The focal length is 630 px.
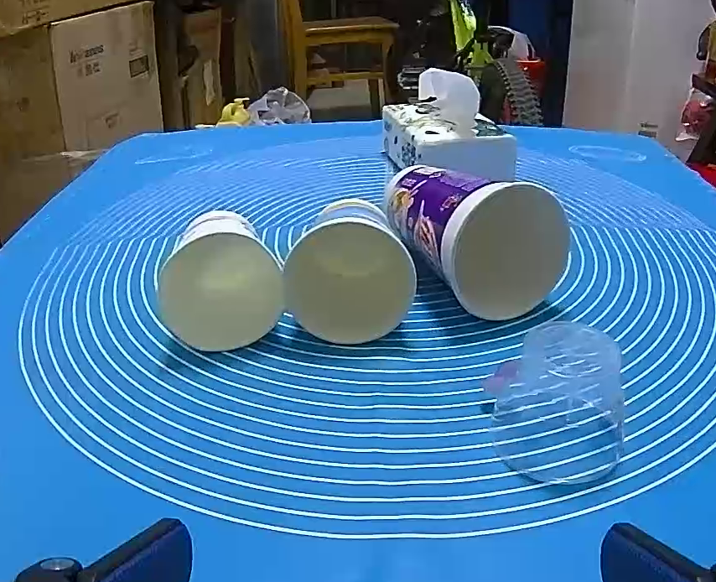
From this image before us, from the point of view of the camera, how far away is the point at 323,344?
343 millimetres

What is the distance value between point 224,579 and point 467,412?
138mm

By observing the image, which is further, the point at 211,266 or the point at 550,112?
the point at 550,112

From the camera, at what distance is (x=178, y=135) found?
29.96 inches

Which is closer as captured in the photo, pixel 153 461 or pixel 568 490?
pixel 568 490

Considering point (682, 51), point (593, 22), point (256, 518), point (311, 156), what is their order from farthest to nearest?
point (593, 22) → point (682, 51) → point (311, 156) → point (256, 518)

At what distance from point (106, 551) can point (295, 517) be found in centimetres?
7.9

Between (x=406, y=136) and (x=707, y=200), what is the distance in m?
0.300

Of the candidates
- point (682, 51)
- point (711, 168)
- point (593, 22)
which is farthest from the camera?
point (593, 22)

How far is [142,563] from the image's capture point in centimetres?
11.1

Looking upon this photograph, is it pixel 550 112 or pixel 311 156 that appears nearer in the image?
pixel 311 156

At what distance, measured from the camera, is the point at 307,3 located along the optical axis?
112.07 inches

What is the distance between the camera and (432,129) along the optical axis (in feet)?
1.733

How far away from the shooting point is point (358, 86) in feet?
9.111

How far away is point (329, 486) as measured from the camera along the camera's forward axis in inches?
9.85

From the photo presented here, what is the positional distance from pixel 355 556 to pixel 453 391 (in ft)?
0.358

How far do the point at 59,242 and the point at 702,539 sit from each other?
50.1cm

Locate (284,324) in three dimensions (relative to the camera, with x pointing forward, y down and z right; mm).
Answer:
(360, 19, -42)

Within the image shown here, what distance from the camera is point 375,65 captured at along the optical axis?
2321 mm

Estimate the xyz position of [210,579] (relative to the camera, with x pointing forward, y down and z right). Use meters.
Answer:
(0.209, 0.104, -0.056)

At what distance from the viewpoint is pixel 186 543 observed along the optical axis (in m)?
0.134

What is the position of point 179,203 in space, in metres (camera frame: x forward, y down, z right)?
(0.543, -0.081, -0.159)

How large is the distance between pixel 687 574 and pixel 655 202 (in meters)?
0.510
